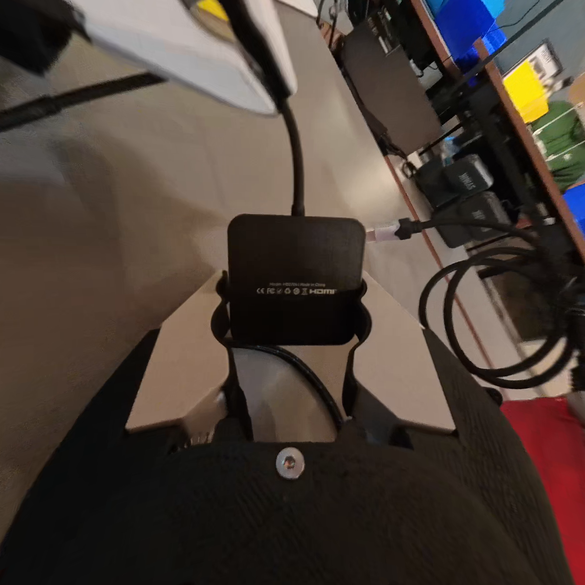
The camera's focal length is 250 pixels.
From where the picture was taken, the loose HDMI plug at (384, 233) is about 25.8 centimetres away.
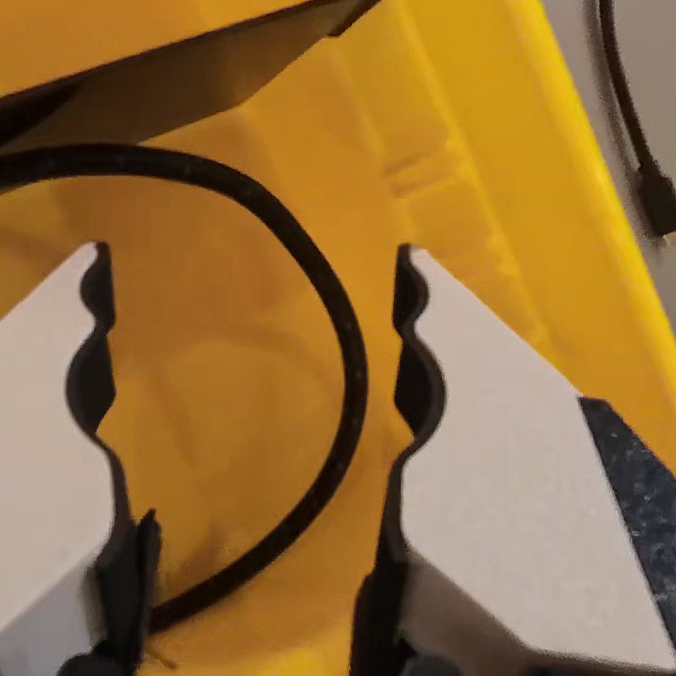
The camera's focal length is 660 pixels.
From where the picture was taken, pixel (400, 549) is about 7.4 centimetres away.
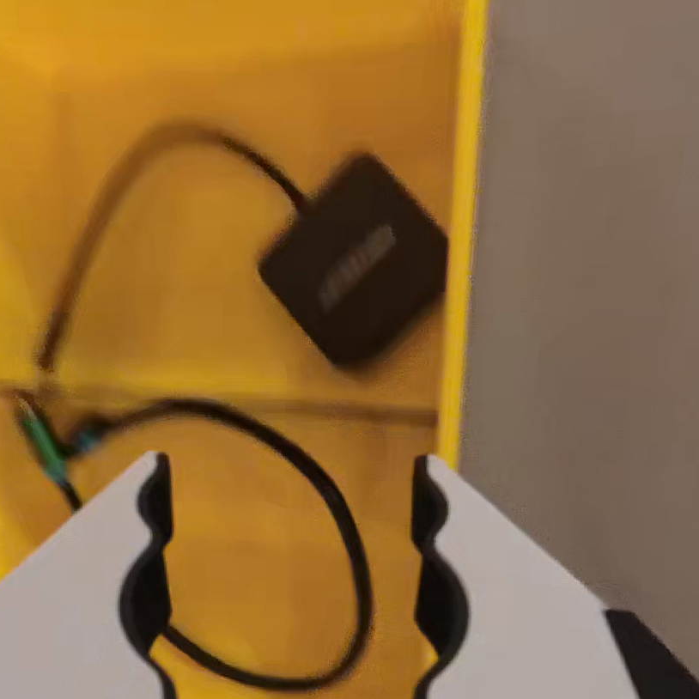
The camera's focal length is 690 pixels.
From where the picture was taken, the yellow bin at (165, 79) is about 32.5 centimetres away.
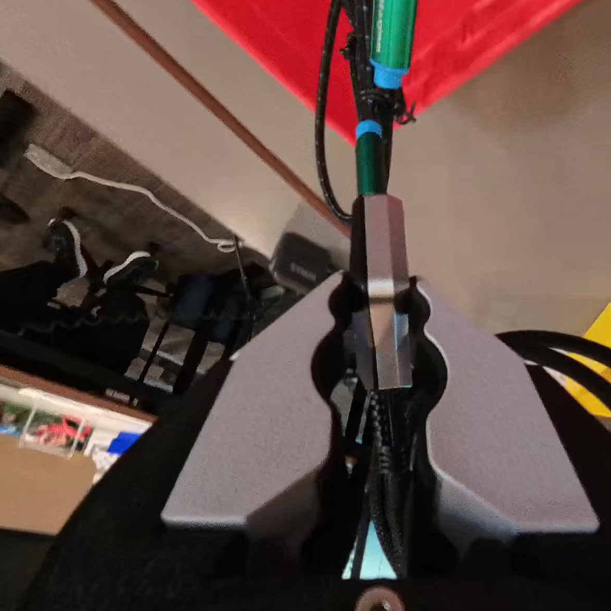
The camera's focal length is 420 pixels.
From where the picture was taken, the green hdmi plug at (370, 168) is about 14.8 centimetres away.
